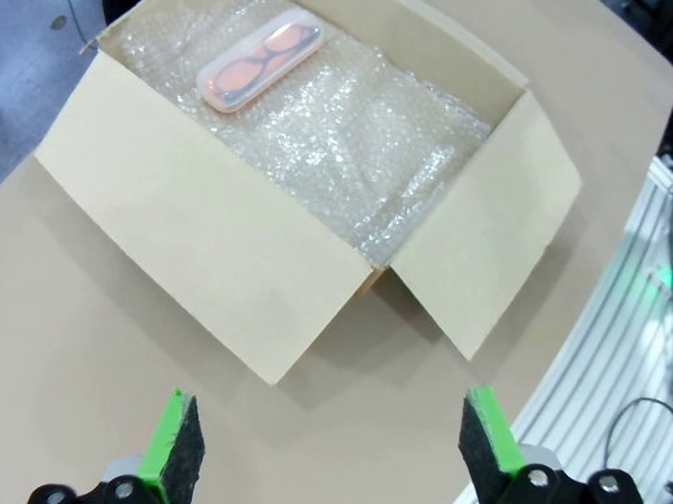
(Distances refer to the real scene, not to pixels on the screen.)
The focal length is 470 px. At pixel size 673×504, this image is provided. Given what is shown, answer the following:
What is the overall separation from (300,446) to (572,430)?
1.367 feet

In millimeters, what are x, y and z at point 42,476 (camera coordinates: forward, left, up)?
(361, 289, -220)

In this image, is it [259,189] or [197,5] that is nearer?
[259,189]

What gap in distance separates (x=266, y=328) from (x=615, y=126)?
55.2cm

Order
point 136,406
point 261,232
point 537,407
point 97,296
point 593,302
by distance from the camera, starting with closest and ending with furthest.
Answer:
point 261,232, point 136,406, point 97,296, point 537,407, point 593,302

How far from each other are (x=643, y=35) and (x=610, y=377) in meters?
2.15

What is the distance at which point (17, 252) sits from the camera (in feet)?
1.39

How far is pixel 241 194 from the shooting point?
14.61 inches

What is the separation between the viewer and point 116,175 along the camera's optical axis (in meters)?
0.39

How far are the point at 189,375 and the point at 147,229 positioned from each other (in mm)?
141

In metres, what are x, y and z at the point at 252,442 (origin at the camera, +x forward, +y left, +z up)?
(0.403, 0.076, -0.175)

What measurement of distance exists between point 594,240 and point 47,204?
631mm

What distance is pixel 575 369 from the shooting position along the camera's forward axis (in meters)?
0.60

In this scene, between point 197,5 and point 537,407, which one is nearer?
point 197,5

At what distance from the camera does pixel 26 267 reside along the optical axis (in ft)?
1.38

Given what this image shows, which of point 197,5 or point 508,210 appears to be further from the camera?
point 197,5

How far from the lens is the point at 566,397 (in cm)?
59.2

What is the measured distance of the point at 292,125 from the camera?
0.49 m

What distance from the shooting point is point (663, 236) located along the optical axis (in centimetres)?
69.1

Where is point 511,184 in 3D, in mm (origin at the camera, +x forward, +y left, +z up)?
(410, -161, 63)

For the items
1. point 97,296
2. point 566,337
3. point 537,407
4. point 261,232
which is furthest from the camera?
point 537,407

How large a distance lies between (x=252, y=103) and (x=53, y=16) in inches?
69.28

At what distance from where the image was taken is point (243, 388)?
417 millimetres
